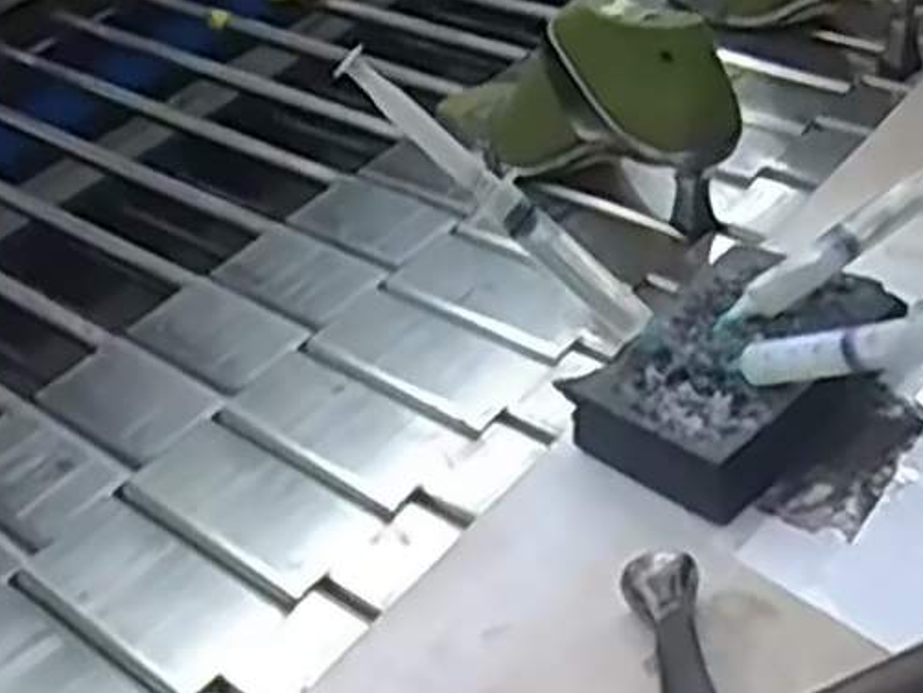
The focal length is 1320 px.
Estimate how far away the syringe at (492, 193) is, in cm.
52.3
